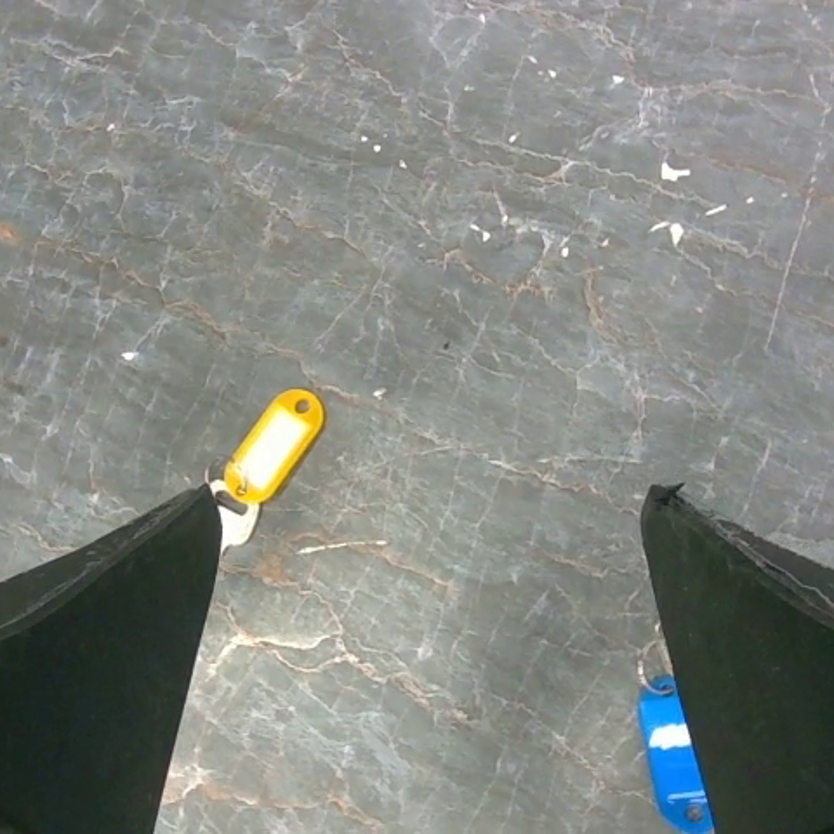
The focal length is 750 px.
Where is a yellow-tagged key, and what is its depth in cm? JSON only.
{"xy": [280, 438], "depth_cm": 28.4}
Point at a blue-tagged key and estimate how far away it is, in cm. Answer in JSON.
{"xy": [664, 721], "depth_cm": 24.6}
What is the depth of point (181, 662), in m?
0.128
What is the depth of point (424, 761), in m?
0.259
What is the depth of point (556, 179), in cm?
29.5
